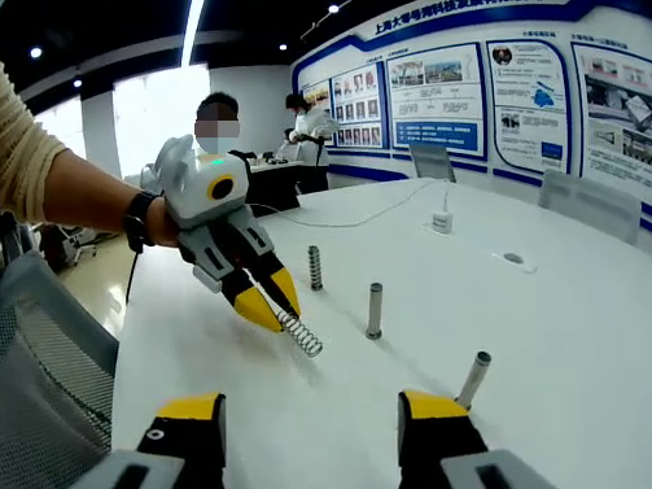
(1) Tell me the distance between the camera and the spot at (516, 92).
1) 8.3 ft 2) 1.5 ft 3) 4.7 ft 4) 2.7 ft
Solution: 3
(2) nearer the camera? the spot at (388, 132) or the spot at (322, 356)
1) the spot at (322, 356) 2) the spot at (388, 132)
Solution: 1
(3) camera to the spot at (259, 148) longer than camera to the spot at (348, 274)?
1) No 2) Yes
Solution: 2
(4) Order the spot at (442, 129) and the spot at (173, 278) by distance to the camera: which is closest?
1) the spot at (442, 129) 2) the spot at (173, 278)
Solution: 2
